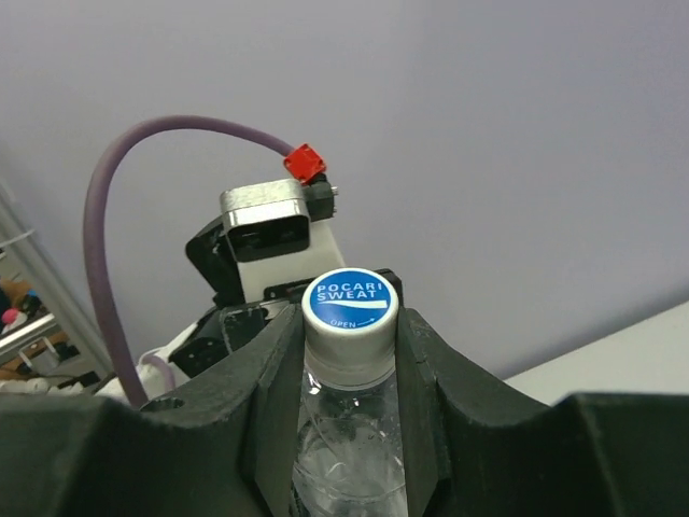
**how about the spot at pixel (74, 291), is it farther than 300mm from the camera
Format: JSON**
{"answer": true}

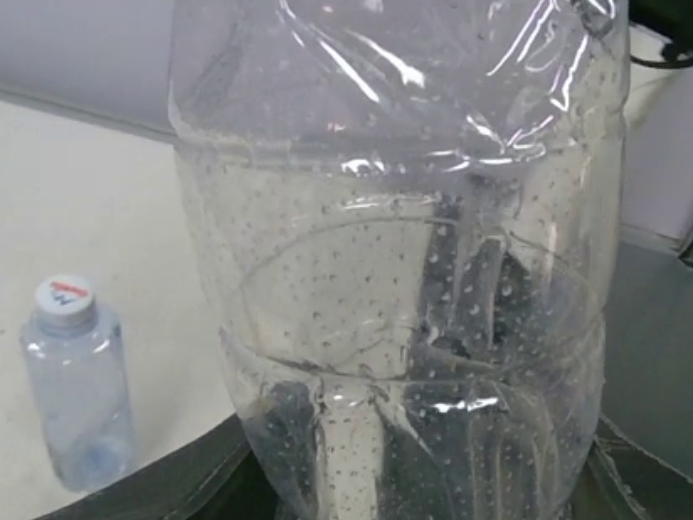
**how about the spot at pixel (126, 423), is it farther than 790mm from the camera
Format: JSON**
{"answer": false}

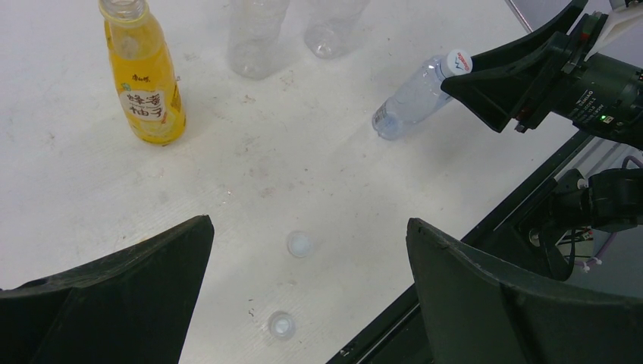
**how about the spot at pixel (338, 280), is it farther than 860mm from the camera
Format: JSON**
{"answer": false}

